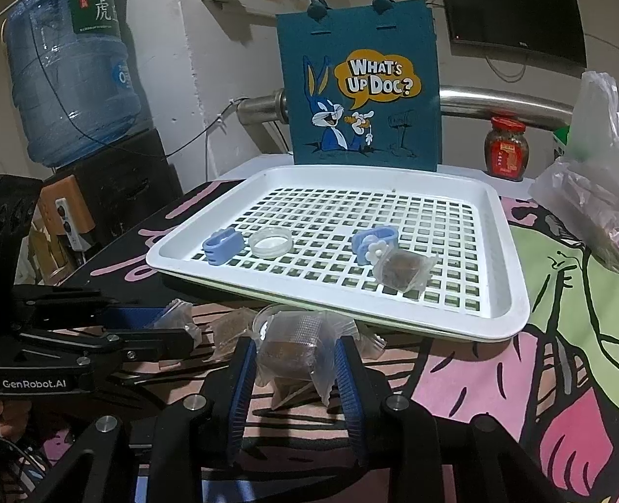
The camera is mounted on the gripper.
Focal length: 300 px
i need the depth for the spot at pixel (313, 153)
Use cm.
about 51.9 cm
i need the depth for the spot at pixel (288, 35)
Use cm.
about 41.1 cm
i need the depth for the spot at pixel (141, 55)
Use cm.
about 48.5 cm
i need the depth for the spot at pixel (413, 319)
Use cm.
about 15.5 cm
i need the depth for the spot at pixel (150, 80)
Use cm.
about 51.8 cm
